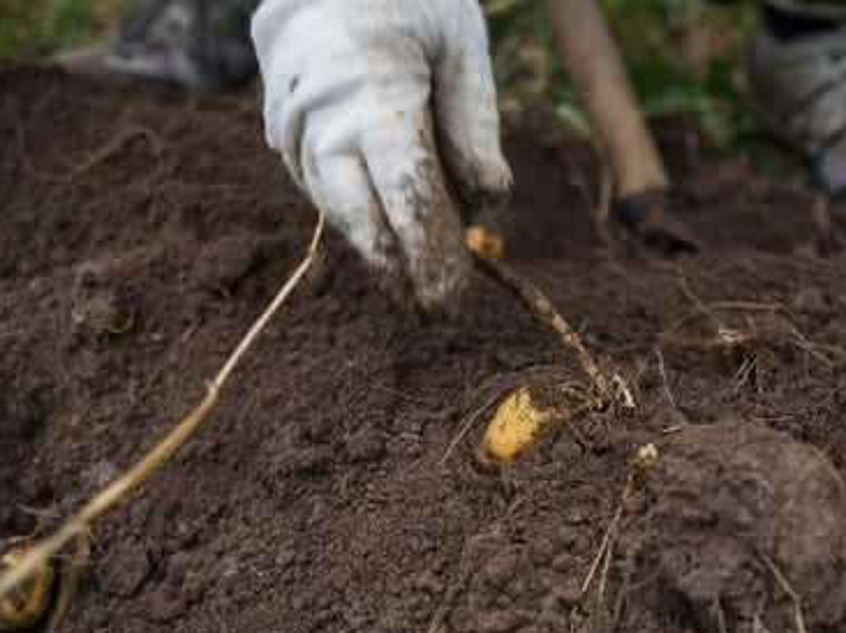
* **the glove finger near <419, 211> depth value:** 40 cm
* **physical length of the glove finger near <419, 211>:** 9 cm
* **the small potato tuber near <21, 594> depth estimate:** 41 cm
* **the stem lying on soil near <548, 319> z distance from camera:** 43 cm
